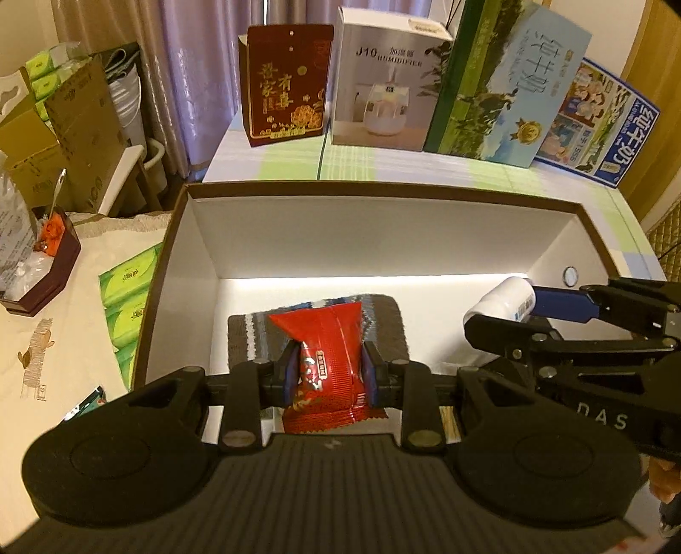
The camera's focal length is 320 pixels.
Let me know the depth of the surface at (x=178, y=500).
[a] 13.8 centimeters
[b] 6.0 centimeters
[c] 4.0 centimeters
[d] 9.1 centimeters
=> c
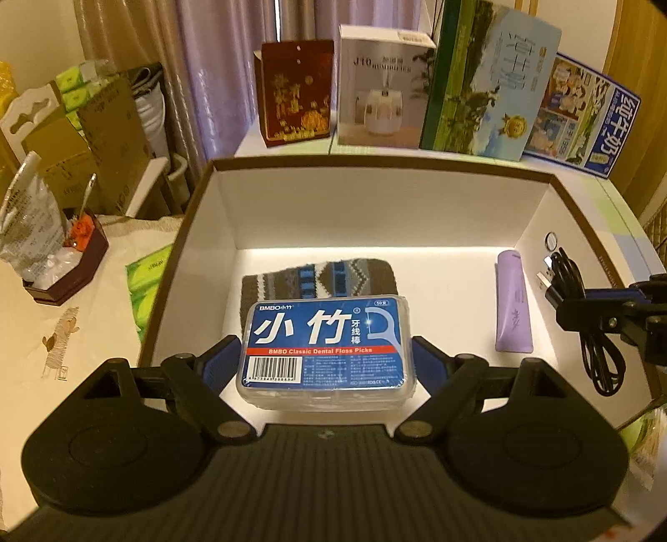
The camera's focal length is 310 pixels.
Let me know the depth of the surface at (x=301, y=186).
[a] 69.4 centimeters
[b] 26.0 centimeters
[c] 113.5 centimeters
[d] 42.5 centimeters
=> b
